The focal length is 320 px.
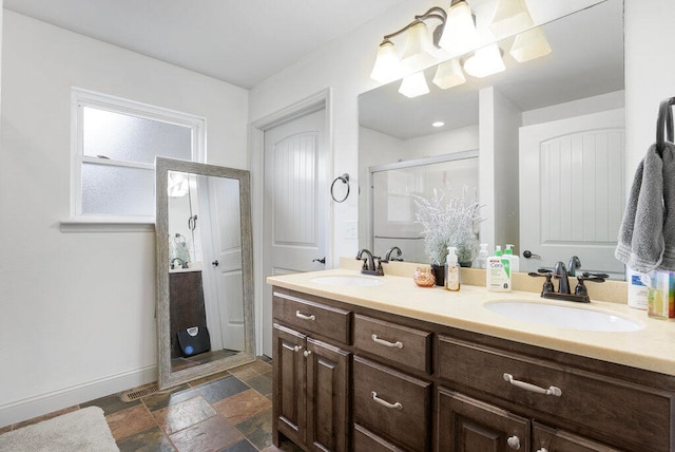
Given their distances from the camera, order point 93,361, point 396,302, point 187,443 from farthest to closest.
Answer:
1. point 93,361
2. point 187,443
3. point 396,302

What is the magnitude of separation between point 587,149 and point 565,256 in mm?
442

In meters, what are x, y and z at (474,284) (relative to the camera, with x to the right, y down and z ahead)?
(0.67, 0.29, 1.55)

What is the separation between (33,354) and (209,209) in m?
1.46

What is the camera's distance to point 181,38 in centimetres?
226

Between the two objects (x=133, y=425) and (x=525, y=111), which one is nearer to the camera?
(x=525, y=111)

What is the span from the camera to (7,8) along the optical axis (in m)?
1.95

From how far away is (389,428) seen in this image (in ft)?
3.84

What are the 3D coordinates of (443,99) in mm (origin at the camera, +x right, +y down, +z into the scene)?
(572, -680, 1715)

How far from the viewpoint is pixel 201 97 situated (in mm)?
2797

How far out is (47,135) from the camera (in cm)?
210

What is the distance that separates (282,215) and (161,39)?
5.13ft

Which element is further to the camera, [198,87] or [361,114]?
[198,87]

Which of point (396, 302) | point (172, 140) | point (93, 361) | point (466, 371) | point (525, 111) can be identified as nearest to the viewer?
point (466, 371)

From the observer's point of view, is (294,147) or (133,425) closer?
(133,425)

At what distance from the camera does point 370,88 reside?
203 centimetres

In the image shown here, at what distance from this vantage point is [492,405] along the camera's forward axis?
918 millimetres

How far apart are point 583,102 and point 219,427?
2.48m

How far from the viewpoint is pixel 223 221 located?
2.82m

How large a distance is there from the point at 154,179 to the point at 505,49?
2.57 meters

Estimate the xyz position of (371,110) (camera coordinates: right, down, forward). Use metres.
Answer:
(0.22, -0.74, 2.03)

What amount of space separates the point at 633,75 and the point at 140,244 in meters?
3.01

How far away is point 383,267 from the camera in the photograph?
1.95 meters
